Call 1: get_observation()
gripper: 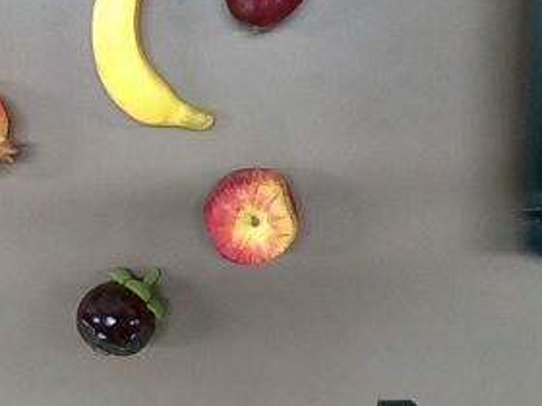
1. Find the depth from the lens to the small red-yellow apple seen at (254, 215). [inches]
21.2 inches
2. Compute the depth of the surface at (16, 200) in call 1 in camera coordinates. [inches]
23.2 inches
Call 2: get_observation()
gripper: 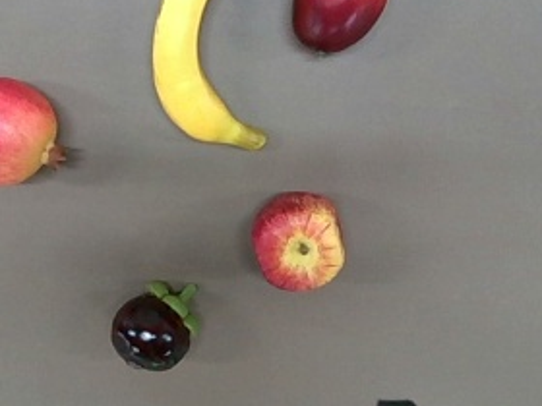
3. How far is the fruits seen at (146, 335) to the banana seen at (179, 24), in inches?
9.0 inches
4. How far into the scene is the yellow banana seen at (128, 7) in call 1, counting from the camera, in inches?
20.6 inches
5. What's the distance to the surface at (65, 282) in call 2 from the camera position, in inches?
23.6 inches
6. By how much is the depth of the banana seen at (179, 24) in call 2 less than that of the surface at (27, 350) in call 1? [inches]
4.4 inches
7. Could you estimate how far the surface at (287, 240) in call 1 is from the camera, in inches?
21.6 inches
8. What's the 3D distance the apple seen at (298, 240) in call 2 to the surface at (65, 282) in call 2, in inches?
7.9 inches
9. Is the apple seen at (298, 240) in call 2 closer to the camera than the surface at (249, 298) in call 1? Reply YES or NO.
YES
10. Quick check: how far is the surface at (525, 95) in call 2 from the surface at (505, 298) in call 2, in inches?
6.4 inches
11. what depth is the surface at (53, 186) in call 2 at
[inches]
22.7 inches
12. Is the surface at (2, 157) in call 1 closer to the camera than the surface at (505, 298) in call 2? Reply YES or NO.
YES
